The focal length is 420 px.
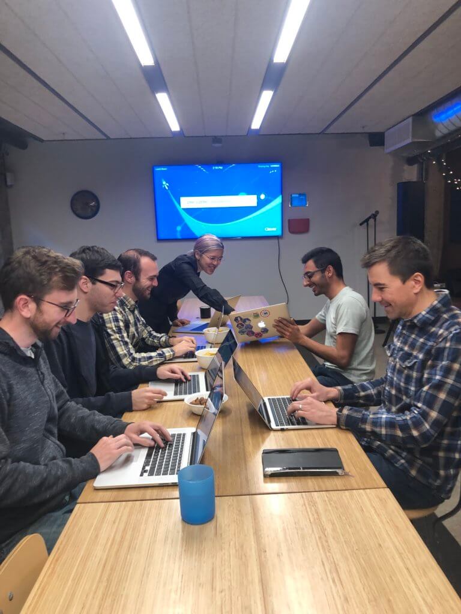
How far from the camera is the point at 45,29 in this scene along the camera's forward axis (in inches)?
93.8

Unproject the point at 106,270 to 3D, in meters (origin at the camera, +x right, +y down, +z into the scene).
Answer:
(-0.60, -0.18, 2.03)

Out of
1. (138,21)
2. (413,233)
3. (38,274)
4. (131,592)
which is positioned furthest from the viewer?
(413,233)

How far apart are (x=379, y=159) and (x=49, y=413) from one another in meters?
5.62

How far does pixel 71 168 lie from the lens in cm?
564

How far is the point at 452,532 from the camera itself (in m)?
2.01

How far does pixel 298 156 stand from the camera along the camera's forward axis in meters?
5.73

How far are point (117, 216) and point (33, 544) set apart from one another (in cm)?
529

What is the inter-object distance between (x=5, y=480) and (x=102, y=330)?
1.10 metres

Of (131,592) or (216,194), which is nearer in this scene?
(131,592)

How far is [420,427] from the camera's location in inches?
52.0

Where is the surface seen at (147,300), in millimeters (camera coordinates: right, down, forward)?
(-630, -48, 3203)

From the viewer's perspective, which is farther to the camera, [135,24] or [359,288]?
[359,288]

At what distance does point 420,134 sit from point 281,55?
2458 millimetres

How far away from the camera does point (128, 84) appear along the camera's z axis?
10.8ft

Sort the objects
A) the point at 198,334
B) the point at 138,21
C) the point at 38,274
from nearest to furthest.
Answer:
the point at 38,274, the point at 138,21, the point at 198,334

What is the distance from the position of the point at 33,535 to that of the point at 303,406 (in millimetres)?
918

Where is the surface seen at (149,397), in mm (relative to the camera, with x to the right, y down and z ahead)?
(-326, 367, 1705)

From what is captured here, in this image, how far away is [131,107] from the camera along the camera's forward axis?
12.8ft

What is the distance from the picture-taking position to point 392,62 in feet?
10.0

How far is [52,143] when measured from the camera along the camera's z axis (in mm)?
5582

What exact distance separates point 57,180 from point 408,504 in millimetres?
5670

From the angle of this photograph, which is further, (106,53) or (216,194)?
(216,194)
